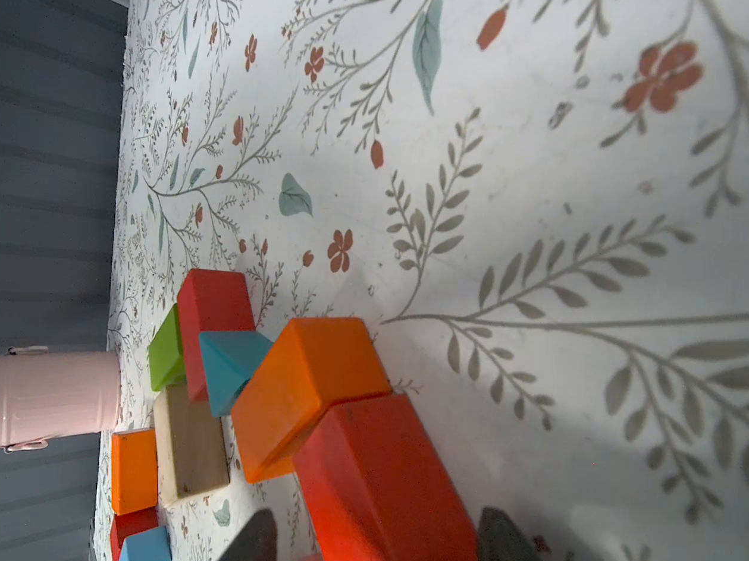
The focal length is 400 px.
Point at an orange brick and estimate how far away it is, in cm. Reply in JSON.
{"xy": [319, 368], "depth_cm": 12.1}
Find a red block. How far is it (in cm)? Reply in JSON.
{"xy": [395, 529], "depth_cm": 9.7}
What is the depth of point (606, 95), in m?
0.086
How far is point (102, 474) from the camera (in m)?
0.536
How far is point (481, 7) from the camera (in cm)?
11.0
